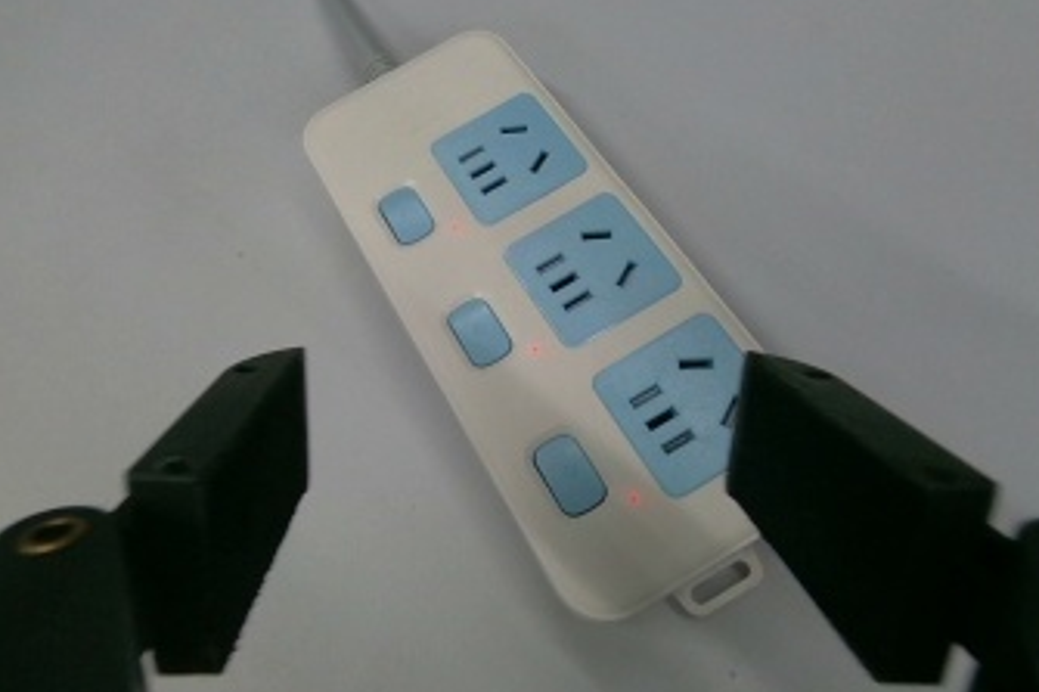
Operator: length the power strip located at <578, 336> please
[centimetres]
Robot: 17.3 cm
Operator: What's the power strip located at <578, 336>'s width (centimetres)?
Robot: 6.9 cm
Operator: Guess how far the blue switch located at <566, 467> is from the lens. [centimetres]
Robot: 15.5 cm
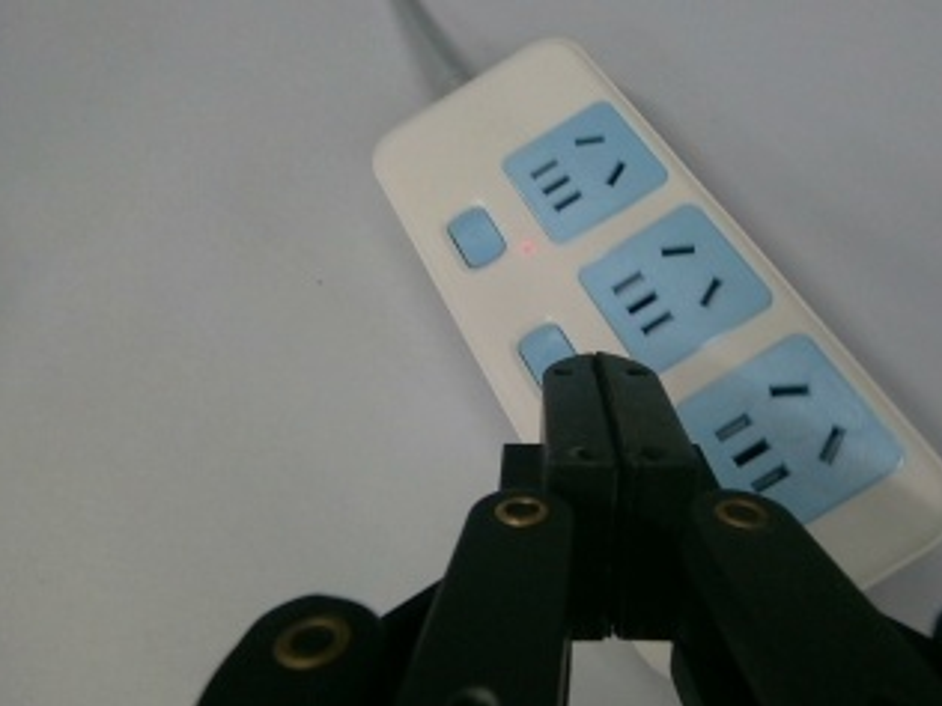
Operator: Guess how far the socket located at <675, 290> is from the lens. [centimetres]
Robot: 15.0 cm
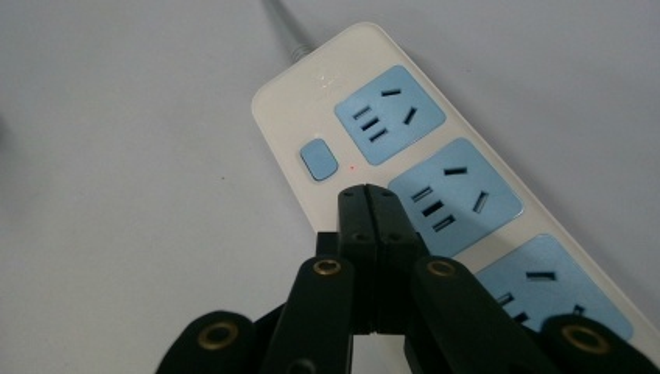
Operator: Guess how far the blue switch located at <316, 155> is from the lens. [centimetres]
Robot: 13.8 cm
